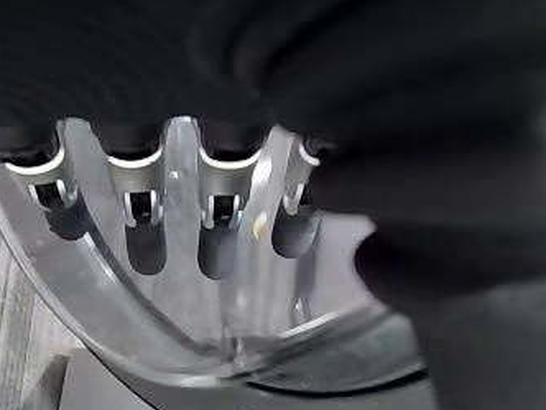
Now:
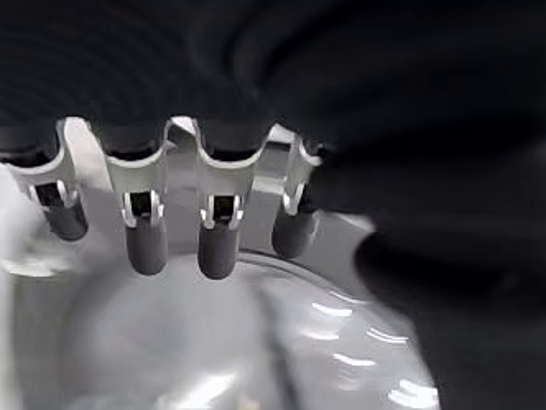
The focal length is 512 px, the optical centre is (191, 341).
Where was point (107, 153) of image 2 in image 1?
on the gripper
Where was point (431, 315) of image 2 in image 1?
on the gripper
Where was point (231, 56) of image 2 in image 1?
on the gripper
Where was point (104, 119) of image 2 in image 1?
on the gripper
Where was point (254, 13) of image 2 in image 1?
on the gripper
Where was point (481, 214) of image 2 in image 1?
on the gripper
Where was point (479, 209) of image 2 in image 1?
on the gripper
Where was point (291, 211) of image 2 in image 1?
on the gripper
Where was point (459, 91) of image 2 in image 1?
on the gripper
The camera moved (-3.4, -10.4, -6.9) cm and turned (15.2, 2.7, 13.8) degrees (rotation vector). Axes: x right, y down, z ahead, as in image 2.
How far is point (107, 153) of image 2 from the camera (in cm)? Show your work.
In image 1: it moves with the camera, so can't triangulate
Depth ≈ 13.8 cm
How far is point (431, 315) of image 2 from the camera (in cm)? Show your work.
In image 1: it moves with the camera, so can't triangulate
Depth ≈ 7.0 cm
